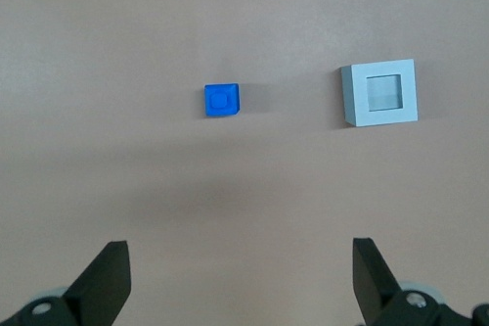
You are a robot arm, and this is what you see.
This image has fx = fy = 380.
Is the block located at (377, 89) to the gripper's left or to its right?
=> right
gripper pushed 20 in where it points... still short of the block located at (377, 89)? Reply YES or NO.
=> NO
